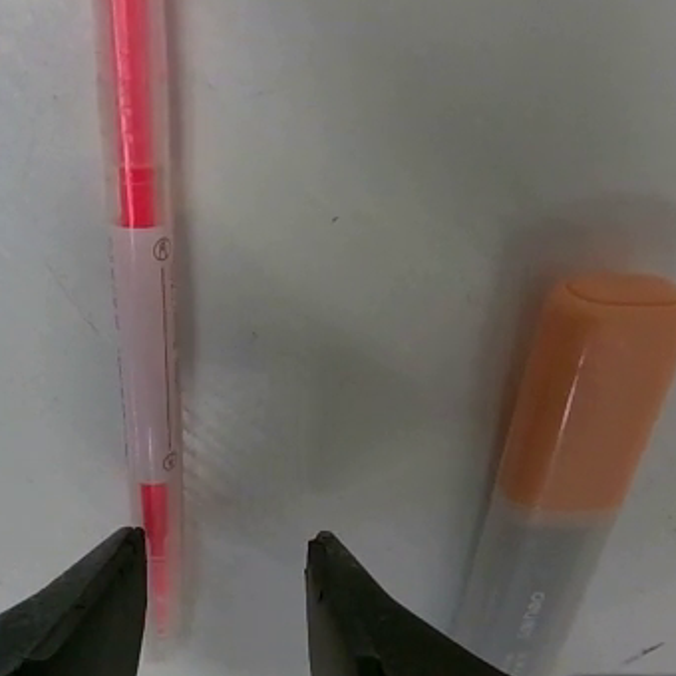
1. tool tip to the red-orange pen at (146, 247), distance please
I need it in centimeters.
5.8 centimetres
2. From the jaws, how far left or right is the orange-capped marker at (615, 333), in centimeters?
Right by 6.3 centimetres
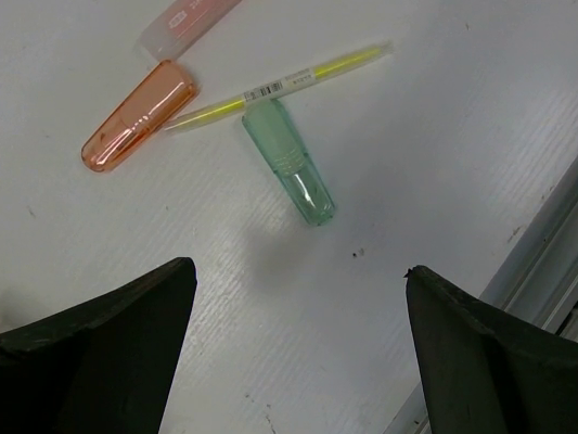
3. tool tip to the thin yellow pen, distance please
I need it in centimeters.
16.5 centimetres
